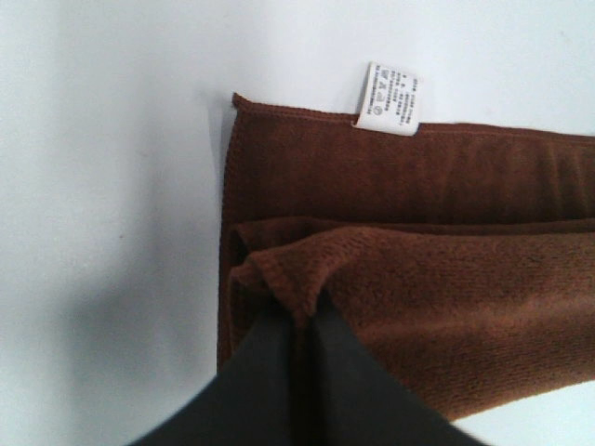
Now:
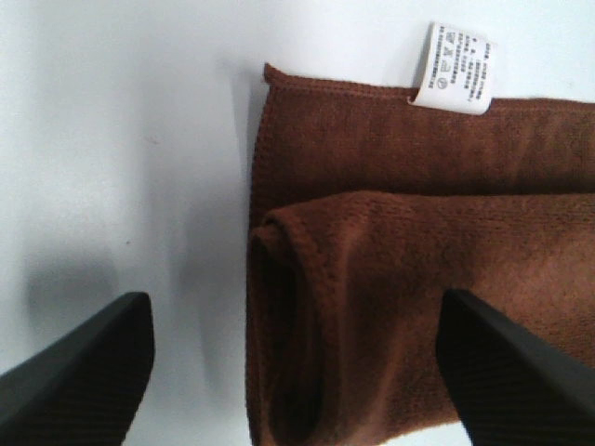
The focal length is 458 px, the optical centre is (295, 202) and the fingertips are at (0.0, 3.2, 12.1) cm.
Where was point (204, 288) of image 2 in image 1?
[182, 275]
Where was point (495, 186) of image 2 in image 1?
[428, 195]
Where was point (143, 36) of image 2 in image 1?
[137, 70]
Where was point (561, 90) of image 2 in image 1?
[482, 116]
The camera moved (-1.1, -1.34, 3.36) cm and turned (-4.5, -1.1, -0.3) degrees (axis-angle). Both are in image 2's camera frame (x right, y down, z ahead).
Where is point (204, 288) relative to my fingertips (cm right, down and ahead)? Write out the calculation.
Match in image 1: (182, 275)
Lens distortion: small
Without the rotation = (182, 275) rotated by (4.5, 1.1, 0.3) degrees = (192, 238)
Parallax in y = 238 - 288 = -50 px
Pixels from centre = 238 - 202 = 36 px
Depth = (focal length · move down - pixels from centre · move ahead) / parallax = (458 · (-1.34) - 36 · 3.36) / (-50) = (-613.72 - 120.96) / (-50) = -734.68 / (-50) = 14.7 cm
Right of the camera = (x - centre x) · depth / focal length = (204 - 295) · 14.7 / 458 = -2.9 cm
Down from the camera = (y - centre y) · depth / focal length = (288 - 202) · 14.7 / 458 = 2.8 cm
From the fingertips = (right, down, depth) - fingertips = (-2.9, 2.8, 14.7) - (0.0, 3.2, 12.1) = (-2.9, -0.4, 2.6) cm
Would closing now pinch that exact spot? no
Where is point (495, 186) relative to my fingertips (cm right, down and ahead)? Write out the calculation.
Match in image 1: (428, 195)
Lens distortion: small
Without the rotation = (428, 195) rotated by (4.5, 1.1, 0.3) degrees = (438, 159)
Parallax in x = 438 - 495 = -57 px
Pixels from centre = 438 - 295 = 143 px
Depth = (focal length · move right - pixels from centre · move ahead) / parallax = (458 · (-1.1) - 143 · 3.36) / (-57) = (-503.8 - 480.48) / (-57) = -984.28 / (-57) = 17.3 cm
Right of the camera = (x - centre x) · depth / focal length = (495 - 295) · 17.3 / 458 = 7.6 cm
Down from the camera = (y - centre y) · depth / focal length = (186 - 202) · 17.3 / 458 = -0.6 cm
From the fingertips = (right, down, depth) - fingertips = (7.6, -0.6, 17.3) - (0.0, 3.2, 12.1) = (7.6, -3.8, 5.2) cm
Would closing now pinch that exact spot? no
